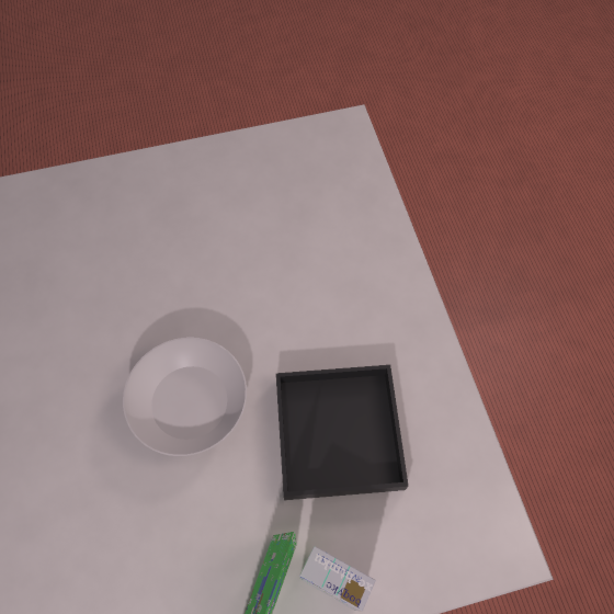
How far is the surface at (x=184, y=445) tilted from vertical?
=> About 45°.
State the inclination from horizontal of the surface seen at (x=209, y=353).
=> About 50°.
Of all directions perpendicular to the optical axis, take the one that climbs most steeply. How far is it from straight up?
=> About 64°.
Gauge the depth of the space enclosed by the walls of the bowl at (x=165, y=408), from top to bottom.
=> About 3.1 cm.
